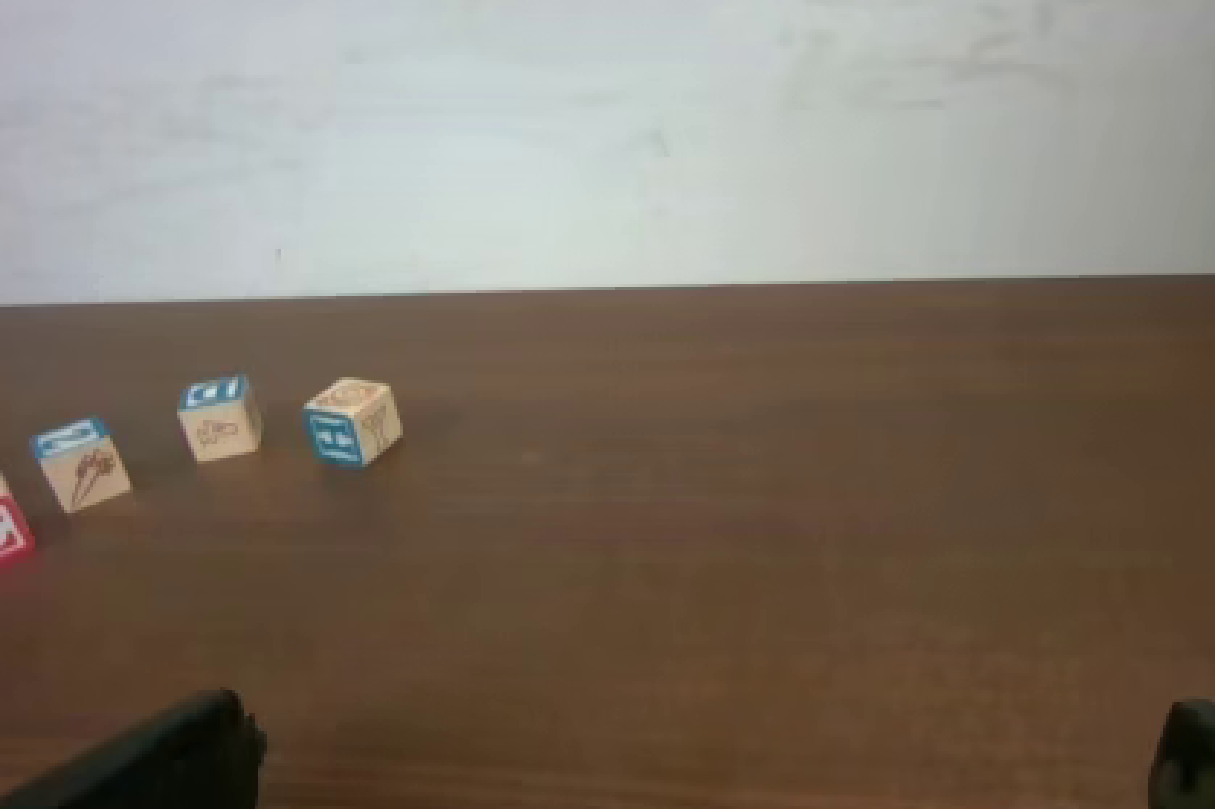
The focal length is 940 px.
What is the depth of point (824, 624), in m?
0.347
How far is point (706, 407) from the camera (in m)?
0.489
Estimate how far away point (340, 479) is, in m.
0.451
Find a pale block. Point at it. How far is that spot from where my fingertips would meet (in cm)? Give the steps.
Where the fingertips would meet: pixel (697, 743), depth ~ 9.5 cm
Pale block: pixel (79, 459), depth ~ 43.7 cm
Ahead = object depth - fingertip depth = 43.7 - 9.5 = 34.2 cm
Right of the fingertips ~ -29.0 cm
Down from the fingertips ~ -0.6 cm
Total distance = sqrt(ahead**2 + right**2 + down**2) = sqrt(34.2**2 + (-29.0)**2 + (-0.6)**2) = 44.8 cm
